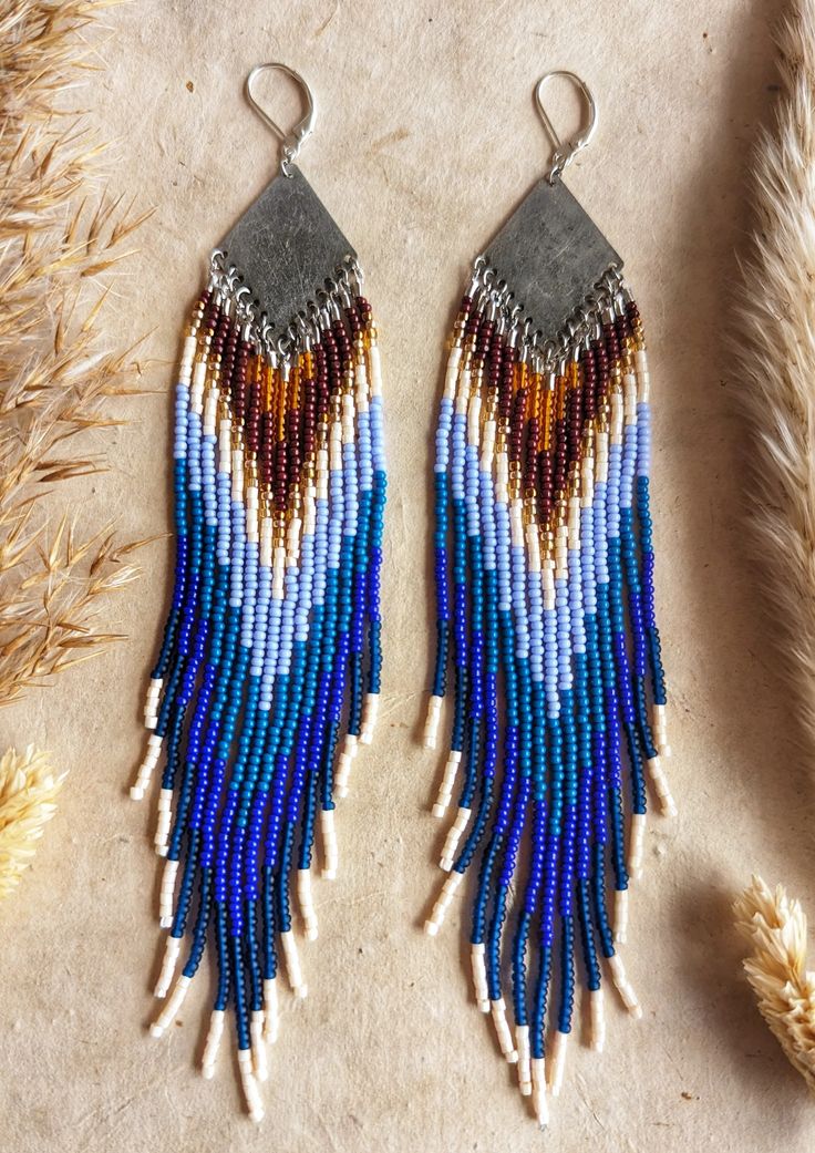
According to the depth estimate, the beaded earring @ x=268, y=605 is 20.0 centimeters from the camera.
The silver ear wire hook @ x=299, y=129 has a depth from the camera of 20.4 centimeters.
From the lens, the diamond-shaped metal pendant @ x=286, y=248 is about 20.2 centimeters away.
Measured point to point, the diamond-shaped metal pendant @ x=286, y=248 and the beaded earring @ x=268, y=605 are 5.6 centimeters apart.
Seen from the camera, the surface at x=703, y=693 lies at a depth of 20.3 centimeters.
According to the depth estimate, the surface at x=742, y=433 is 20.5 centimeters from the camera.
